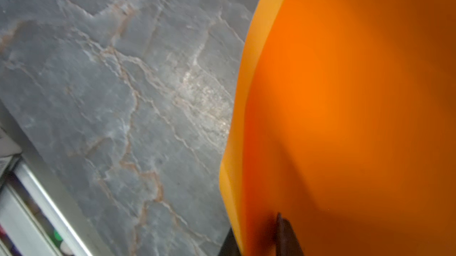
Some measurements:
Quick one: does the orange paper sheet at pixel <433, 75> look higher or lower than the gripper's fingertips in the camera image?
Higher
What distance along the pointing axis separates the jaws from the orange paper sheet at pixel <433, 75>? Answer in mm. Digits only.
14
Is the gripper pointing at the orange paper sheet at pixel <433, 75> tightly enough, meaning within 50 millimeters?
No
